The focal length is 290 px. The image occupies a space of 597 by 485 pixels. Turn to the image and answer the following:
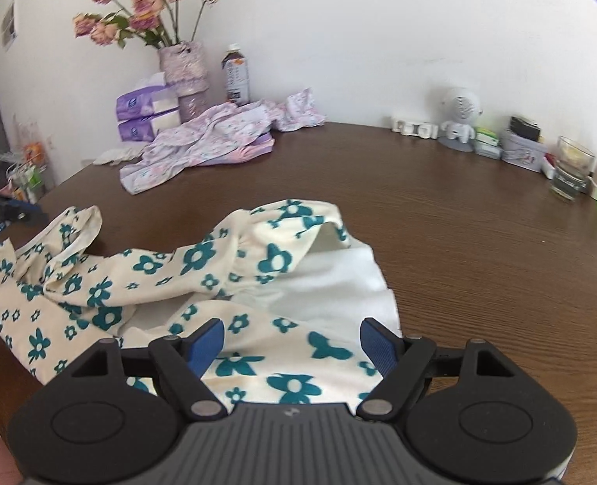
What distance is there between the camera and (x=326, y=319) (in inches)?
7.88

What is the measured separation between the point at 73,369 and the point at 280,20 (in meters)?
0.752

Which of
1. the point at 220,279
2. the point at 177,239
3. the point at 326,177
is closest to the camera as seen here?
the point at 220,279

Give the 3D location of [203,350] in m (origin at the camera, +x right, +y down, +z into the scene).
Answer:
(-0.037, 0.042, 0.104)

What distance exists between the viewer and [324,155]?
48.5 centimetres

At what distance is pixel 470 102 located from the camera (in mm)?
462

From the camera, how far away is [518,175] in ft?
1.444

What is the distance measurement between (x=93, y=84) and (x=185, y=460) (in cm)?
134.1

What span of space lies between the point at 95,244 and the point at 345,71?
23.92 inches

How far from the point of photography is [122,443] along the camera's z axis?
37mm

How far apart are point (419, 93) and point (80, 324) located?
715 millimetres

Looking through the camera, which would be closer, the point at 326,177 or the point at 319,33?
the point at 326,177

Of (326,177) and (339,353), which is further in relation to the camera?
(326,177)

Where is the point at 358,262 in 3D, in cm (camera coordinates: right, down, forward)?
(5.0, 1.6, 24.3)

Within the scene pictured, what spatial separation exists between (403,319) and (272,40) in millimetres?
686

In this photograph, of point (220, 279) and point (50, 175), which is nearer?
point (220, 279)

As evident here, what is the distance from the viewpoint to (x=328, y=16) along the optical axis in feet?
1.680

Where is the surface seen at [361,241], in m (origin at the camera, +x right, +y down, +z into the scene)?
(0.063, -0.001, 0.287)

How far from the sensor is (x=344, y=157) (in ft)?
1.552

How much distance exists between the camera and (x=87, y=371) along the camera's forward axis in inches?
2.51

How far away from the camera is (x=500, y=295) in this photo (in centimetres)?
22.2

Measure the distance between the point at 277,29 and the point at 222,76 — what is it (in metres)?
0.198

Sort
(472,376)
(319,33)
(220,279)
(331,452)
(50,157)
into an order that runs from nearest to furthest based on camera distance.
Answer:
(331,452) < (472,376) < (220,279) < (319,33) < (50,157)
